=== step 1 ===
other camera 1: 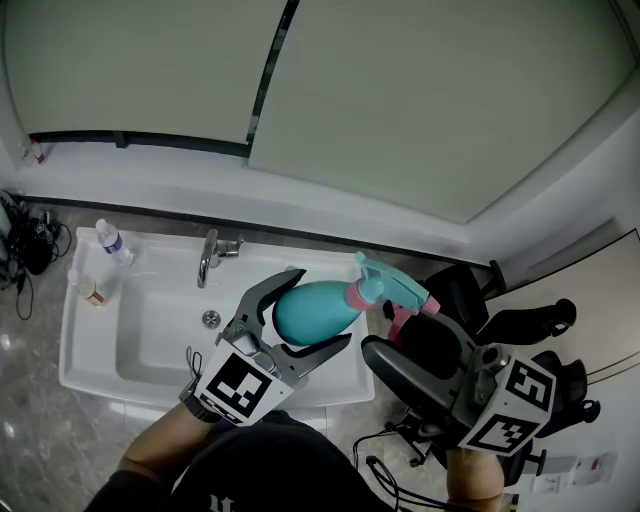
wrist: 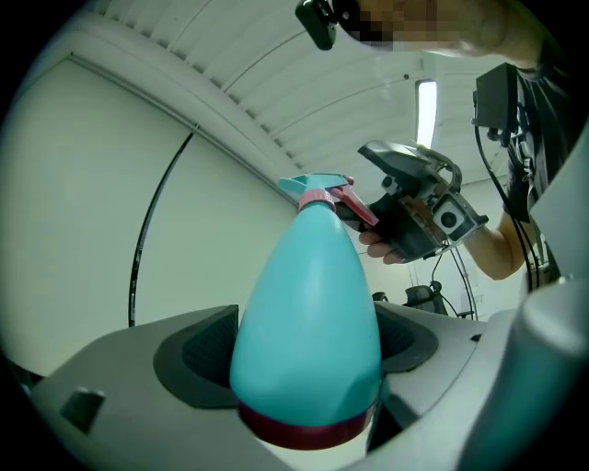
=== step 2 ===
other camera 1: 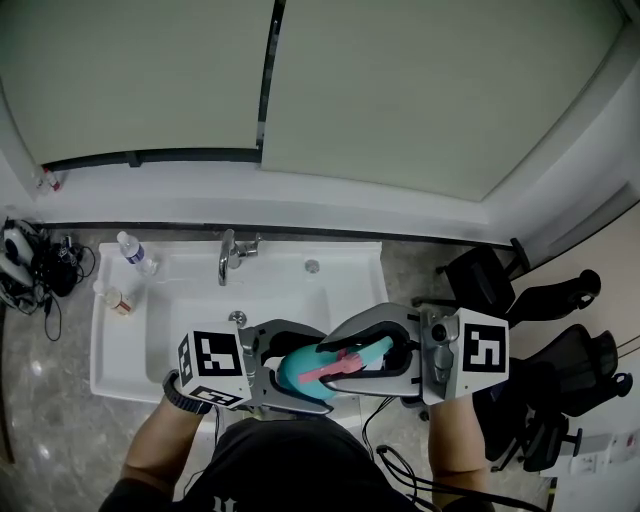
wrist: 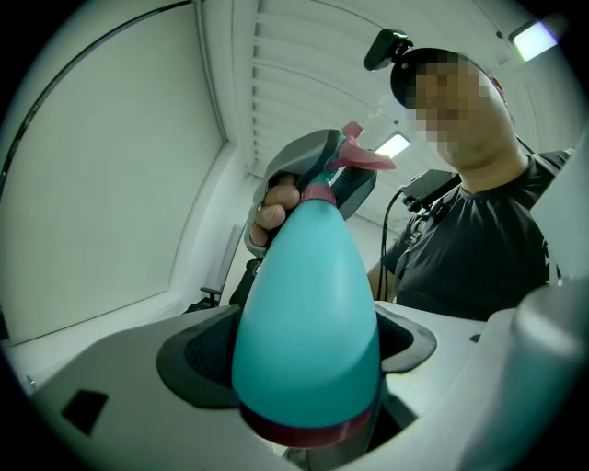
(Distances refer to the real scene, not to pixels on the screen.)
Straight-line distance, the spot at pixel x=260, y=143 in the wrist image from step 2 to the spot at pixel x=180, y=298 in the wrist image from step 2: 2.72 m.
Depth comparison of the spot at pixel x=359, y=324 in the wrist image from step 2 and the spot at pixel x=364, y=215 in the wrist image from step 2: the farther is the spot at pixel x=364, y=215 in the wrist image from step 2.
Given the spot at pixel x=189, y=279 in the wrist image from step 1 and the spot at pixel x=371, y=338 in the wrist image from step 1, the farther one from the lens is the spot at pixel x=189, y=279 in the wrist image from step 1.
